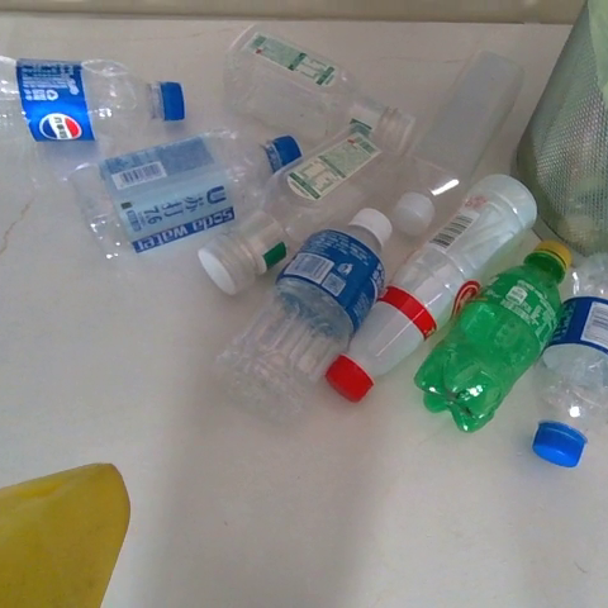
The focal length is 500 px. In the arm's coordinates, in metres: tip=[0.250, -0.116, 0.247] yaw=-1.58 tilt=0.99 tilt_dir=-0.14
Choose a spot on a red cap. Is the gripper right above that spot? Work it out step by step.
Red cap: pixel (350, 379)
Where the gripper would land: (304, 558)
Offset right in the picture: about 0.022 m
Offset up in the picture: about 0.102 m
Picture right, in the arm's axes = (cos(yaw), sin(yaw)) = (cos(-1.58), sin(-1.58)) = (-0.009, -1.000)
Picture up, in the arm's axes = (-sin(yaw), cos(yaw)) = (1.000, -0.009)
Move = offset right * picture right + offset up * picture up = 0.022 * (-0.009, -1.000) + 0.102 * (1.000, -0.009) = (0.102, -0.023) m
Target = tip + move = (0.250, -0.116) + (0.102, -0.023) = (0.352, -0.139) m
Distance to move = sqrt(0.102^2 + (-0.023)^2) = 0.105 m
Lined up (within 0.02 m)? 0.105 >= 0.02, so no
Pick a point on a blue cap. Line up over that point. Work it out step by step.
Blue cap: pixel (559, 445)
Where the gripper would land: (304, 558)
Offset right in the picture: about 0.155 m
Offset up in the picture: about 0.062 m
Picture right, in the arm's axes = (cos(yaw), sin(yaw)) = (cos(-1.58), sin(-1.58)) = (-0.009, -1.000)
Picture up, in the arm's axes = (-sin(yaw), cos(yaw)) = (1.000, -0.009)
Move = offset right * picture right + offset up * picture up = 0.155 * (-0.009, -1.000) + 0.062 * (1.000, -0.009) = (0.061, -0.156) m
Target = tip + move = (0.250, -0.116) + (0.061, -0.156) = (0.311, -0.272) m
Distance to move = sqrt(0.061^2 + (-0.156)^2) = 0.168 m
Lined up before the move (within 0.02 m)? 0.168 >= 0.02, so no
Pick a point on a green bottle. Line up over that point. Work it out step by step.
Green bottle: pixel (493, 336)
Where the gripper would land: (304, 558)
Offset right in the picture: about 0.111 m
Offset up in the picture: about 0.126 m
Picture right, in the arm's axes = (cos(yaw), sin(yaw)) = (cos(-1.58), sin(-1.58)) = (-0.009, -1.000)
Picture up, in the arm's axes = (-sin(yaw), cos(yaw)) = (1.000, -0.009)
Move = offset right * picture right + offset up * picture up = 0.111 * (-0.009, -1.000) + 0.126 * (1.000, -0.009) = (0.125, -0.112) m
Target = tip + move = (0.250, -0.116) + (0.125, -0.112) = (0.375, -0.228) m
Distance to move = sqrt(0.125^2 + (-0.112)^2) = 0.168 m
Lined up before the move (within 0.02 m)? 0.168 >= 0.02, so no
